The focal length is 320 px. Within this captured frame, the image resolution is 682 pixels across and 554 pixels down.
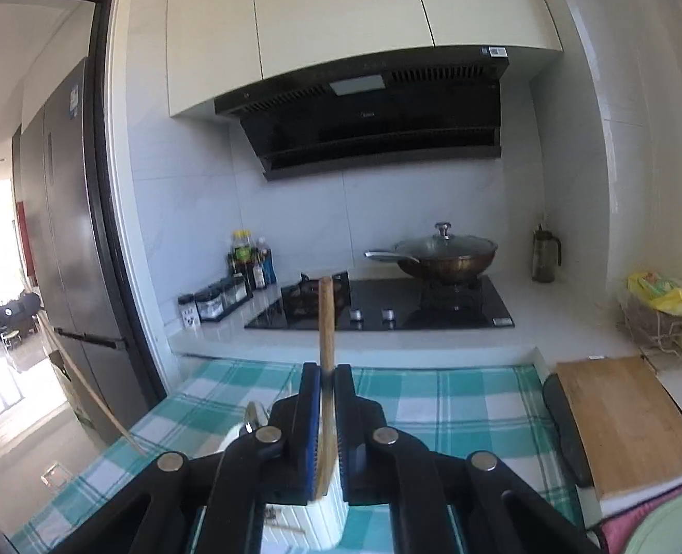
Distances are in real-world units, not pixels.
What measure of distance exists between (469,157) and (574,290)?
0.603 meters

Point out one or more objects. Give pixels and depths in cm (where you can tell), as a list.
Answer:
- gas hob (382, 307)
- tablecloth (434, 395): 60.1 cm
- white ribbed utensil holder (325, 525): 28.8 cm
- wooden cutting board (631, 421)
- wire basket (659, 317)
- lidded wok (444, 255): 80.8 cm

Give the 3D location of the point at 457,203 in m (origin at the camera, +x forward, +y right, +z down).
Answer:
(1.124, 0.439, -0.276)

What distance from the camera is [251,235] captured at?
4.494 ft

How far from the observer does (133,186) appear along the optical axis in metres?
0.780

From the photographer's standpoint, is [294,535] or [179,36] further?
[179,36]

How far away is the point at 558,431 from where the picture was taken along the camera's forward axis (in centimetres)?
39.4

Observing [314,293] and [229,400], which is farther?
[314,293]

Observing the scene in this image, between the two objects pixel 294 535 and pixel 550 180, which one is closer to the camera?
pixel 294 535

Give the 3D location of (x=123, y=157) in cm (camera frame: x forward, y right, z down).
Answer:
(72.6, -63.0, -35.7)

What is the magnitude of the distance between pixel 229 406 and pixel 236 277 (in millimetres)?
618

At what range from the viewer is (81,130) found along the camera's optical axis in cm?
71.1

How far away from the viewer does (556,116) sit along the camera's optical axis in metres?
0.750

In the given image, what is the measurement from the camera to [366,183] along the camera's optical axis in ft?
3.919

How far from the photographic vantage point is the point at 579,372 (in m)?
0.448

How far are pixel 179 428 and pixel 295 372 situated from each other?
1.033 feet

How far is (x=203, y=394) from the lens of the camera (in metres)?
0.690

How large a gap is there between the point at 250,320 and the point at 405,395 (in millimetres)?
546
